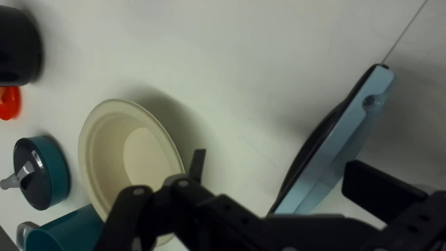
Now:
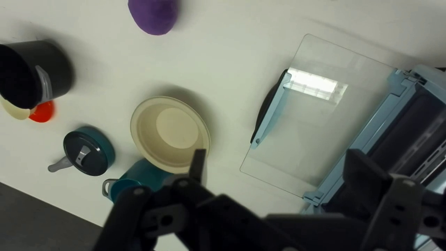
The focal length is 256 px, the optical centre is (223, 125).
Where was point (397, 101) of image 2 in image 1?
out of view
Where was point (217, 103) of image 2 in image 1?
[217, 134]
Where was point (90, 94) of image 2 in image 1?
[56, 91]
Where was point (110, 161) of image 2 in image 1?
[59, 193]
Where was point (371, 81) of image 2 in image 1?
out of view
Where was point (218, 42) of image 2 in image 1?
[236, 16]
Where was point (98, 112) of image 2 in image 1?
[61, 118]
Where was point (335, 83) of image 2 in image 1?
out of view
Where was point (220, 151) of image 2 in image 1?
hidden
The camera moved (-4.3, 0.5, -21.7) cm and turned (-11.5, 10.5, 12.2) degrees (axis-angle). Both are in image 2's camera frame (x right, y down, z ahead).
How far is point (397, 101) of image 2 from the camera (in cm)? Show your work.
Same point in image 1: out of view, so can't triangulate
Depth by eye ≈ 32.5 cm
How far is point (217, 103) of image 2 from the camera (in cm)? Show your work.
Same point in image 1: (217, 134)
Lens distortion: small
Without the rotation = (217, 134) rotated by (11.5, -10.5, -12.2) degrees = (166, 88)
Parallax in x = 166 - 217 = -51 px
Pixels from centre = 166 - 223 = -57 px
Depth = (focal length · move right - pixels from centre · move ahead) / parallax = (256 · (-4.3) - (-57) · (-21.7)) / (-51) = (-1100.8 - 1236.9) / (-51) = -2337.7 / (-51) = 45.8 cm
